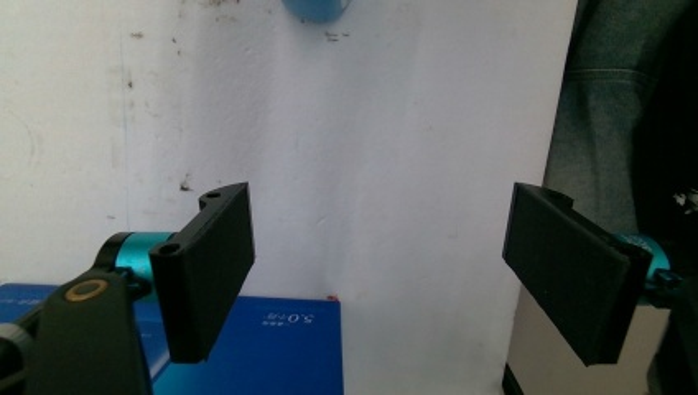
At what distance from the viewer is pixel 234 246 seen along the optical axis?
0.298 feet

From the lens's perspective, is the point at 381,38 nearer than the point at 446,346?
Yes

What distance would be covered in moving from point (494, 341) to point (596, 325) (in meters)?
0.246

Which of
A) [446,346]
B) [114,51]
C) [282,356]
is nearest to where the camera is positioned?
[282,356]

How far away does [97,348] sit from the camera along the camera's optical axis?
52 millimetres

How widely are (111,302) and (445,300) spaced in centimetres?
25.4

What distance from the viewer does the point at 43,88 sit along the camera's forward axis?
0.765 ft

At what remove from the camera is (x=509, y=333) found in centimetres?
28.8

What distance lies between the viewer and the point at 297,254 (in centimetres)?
26.5

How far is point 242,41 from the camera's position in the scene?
0.233m

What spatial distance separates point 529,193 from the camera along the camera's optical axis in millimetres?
94

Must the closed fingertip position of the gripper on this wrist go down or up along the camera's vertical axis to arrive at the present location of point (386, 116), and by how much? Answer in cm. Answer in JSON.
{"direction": "up", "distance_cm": 6.4}

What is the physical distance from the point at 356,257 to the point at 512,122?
14.9 centimetres

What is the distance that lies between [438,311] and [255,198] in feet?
0.544

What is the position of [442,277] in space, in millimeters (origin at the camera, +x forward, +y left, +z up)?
(275, -71, -61)

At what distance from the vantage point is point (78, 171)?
0.806 feet

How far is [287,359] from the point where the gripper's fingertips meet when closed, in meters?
0.131

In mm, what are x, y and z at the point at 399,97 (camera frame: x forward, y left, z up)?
(245, -34, 68)

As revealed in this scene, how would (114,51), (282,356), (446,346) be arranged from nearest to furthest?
1. (282,356)
2. (114,51)
3. (446,346)

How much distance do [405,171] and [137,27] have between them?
201mm

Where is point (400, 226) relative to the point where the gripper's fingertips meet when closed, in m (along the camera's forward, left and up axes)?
(0.151, -0.028, -0.014)

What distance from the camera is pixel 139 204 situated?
252 millimetres

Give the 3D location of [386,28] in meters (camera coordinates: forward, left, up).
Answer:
(0.235, -0.024, 0.112)

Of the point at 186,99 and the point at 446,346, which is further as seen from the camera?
the point at 446,346

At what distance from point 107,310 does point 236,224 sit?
0.120ft

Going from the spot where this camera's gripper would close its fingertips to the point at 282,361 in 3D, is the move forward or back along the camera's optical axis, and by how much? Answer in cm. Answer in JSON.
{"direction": "forward", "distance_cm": 8.7}
